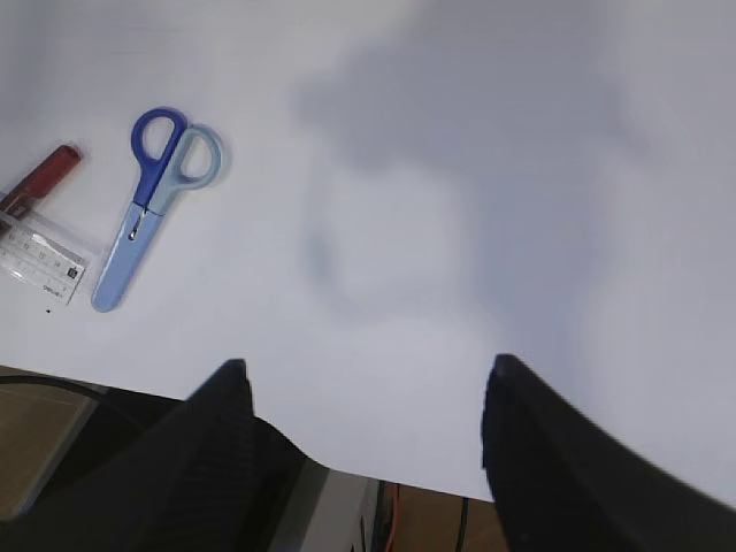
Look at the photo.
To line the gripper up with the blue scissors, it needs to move 10.8 cm to the left.
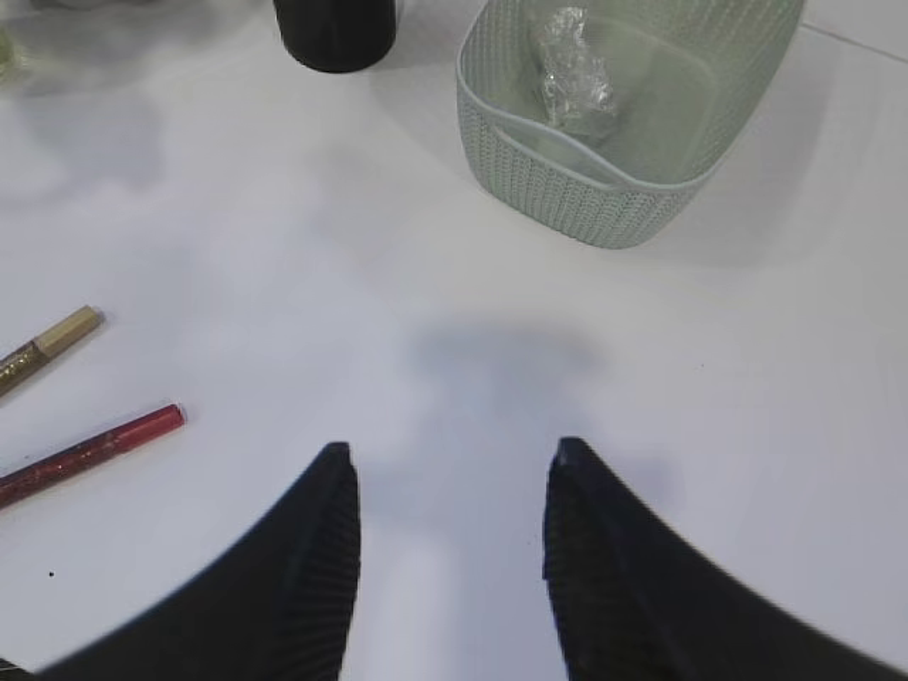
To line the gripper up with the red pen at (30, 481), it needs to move 20.5 cm to the left.
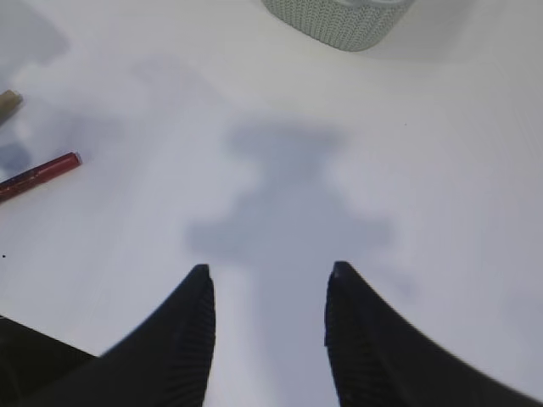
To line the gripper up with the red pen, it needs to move 17.7 cm to the left.
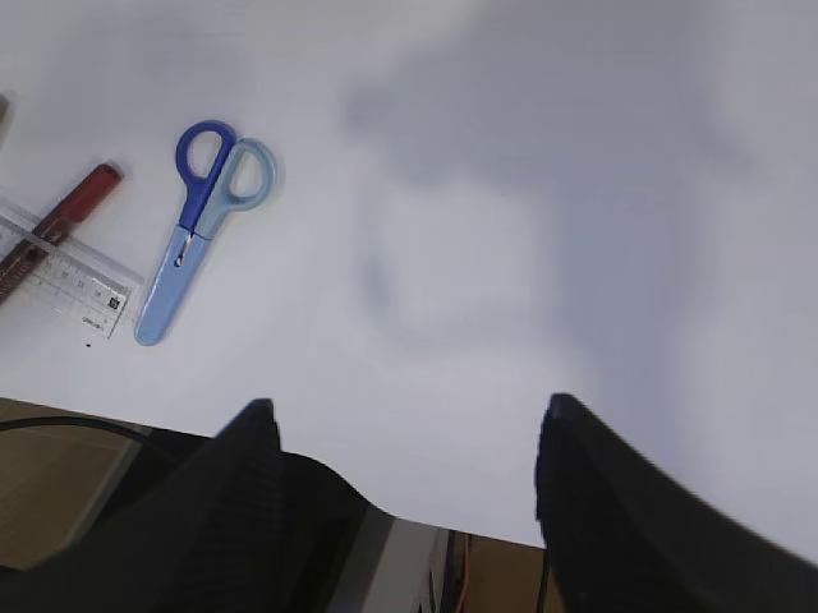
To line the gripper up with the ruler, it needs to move 17.4 cm to the left.
